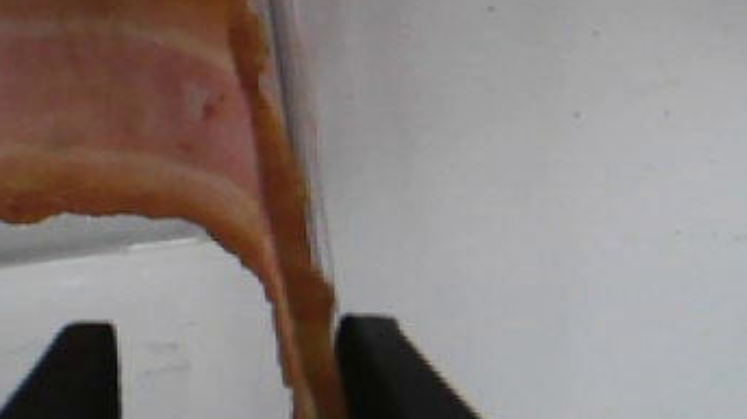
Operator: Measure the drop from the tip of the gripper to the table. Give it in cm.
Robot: about 6 centimetres
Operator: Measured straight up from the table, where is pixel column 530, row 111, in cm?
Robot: about 0 centimetres
